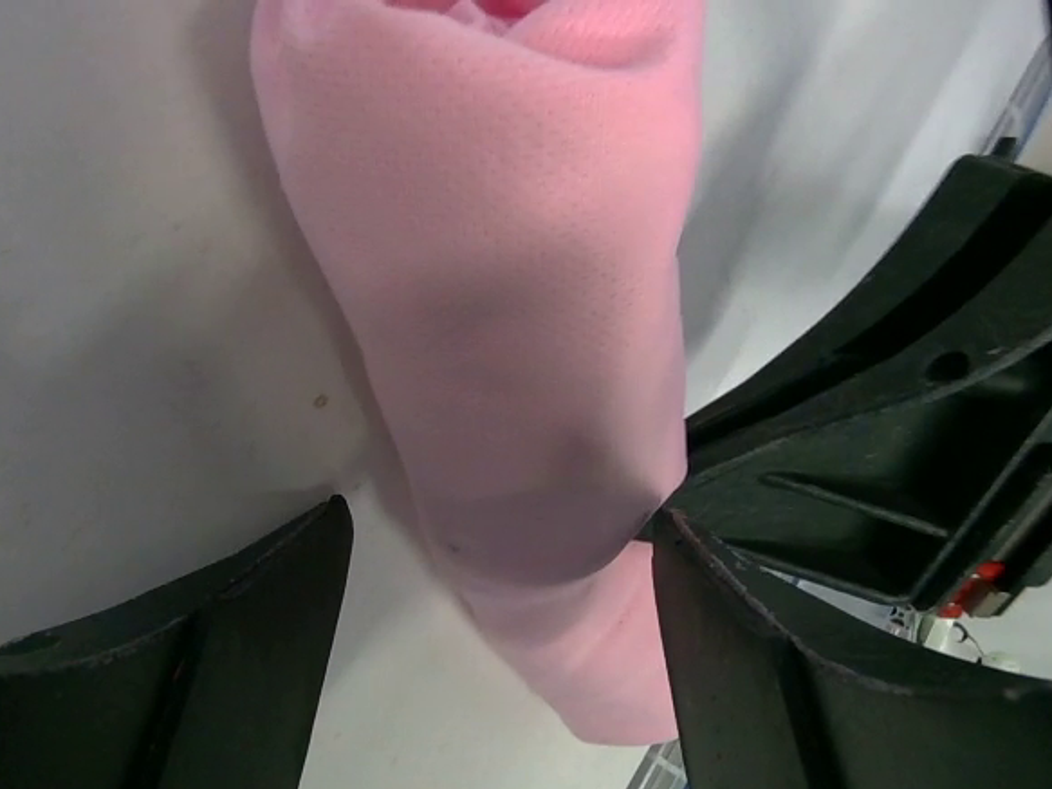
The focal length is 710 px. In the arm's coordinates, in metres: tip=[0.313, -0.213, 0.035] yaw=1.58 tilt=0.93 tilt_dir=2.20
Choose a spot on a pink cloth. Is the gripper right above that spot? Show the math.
Pink cloth: pixel (486, 157)
Where the gripper would land: (498, 521)
Offset right in the image ≈ -0.021 m
Offset up in the image ≈ 0.072 m
Image right, in the arm's axes = (cos(yaw), sin(yaw)) = (cos(1.58), sin(1.58)) = (-0.009, 1.000)
Image up, in the arm's axes = (-sin(yaw), cos(yaw)) = (-1.000, -0.009)
Move = offset right · image right + offset up · image up = -0.021 · (-0.009, 1.000) + 0.072 · (-1.000, -0.009) = (-0.072, -0.022) m
Target = tip + move = (0.313, -0.213) + (-0.072, -0.022) = (0.241, -0.235) m
Length of the move = √((-0.072)² + (-0.022)²) = 0.075 m
Lined up (within 0.02 m)? 0.075 ≥ 0.02, so no
